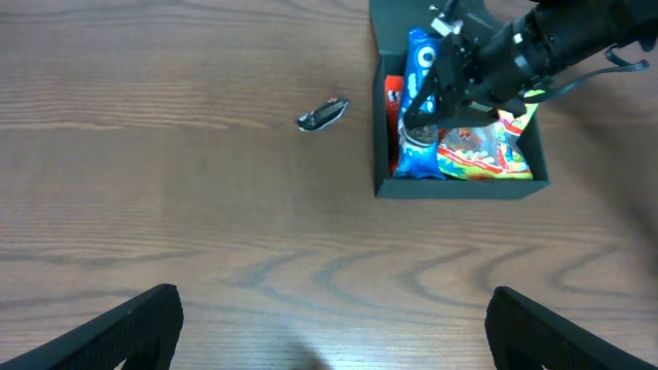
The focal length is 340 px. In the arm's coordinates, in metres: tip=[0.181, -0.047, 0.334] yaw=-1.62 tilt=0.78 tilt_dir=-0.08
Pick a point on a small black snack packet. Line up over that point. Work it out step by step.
Small black snack packet: pixel (316, 119)
Going straight down, the gripper lands at: (322, 299)
Offset right in the image ≈ -0.013 m
Offset up in the image ≈ 0.242 m
Image right, in the arm's axes = (cos(yaw), sin(yaw)) = (cos(-1.62), sin(-1.62)) = (-0.049, -0.999)
Image up, in the arm's axes = (-sin(yaw), cos(yaw)) = (0.999, -0.049)
Move = offset right * image right + offset up * image up = -0.013 * (-0.049, -0.999) + 0.242 * (0.999, -0.049) = (0.242, 0.001) m
Target = tip + move = (0.181, -0.047) + (0.242, 0.001) = (0.423, -0.046) m
Distance to move = sqrt(0.242^2 + 0.001^2) = 0.242 m
Lined up before moving (within 0.02 m)? 0.242 >= 0.02, so no
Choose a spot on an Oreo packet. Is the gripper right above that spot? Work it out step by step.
Oreo packet: pixel (418, 142)
Going straight down, the gripper lands at: (322, 299)
Offset right in the image ≈ 0.104 m
Offset up in the image ≈ 0.165 m
Image right, in the arm's axes = (cos(yaw), sin(yaw)) = (cos(-1.62), sin(-1.62)) = (-0.049, -0.999)
Image up, in the arm's axes = (-sin(yaw), cos(yaw)) = (0.999, -0.049)
Move = offset right * image right + offset up * image up = 0.104 * (-0.049, -0.999) + 0.165 * (0.999, -0.049) = (0.160, -0.112) m
Target = tip + move = (0.181, -0.047) + (0.160, -0.112) = (0.341, -0.159) m
Distance to move = sqrt(0.160^2 + (-0.112)^2) = 0.195 m
Lined up (within 0.02 m)? 0.195 >= 0.02, so no
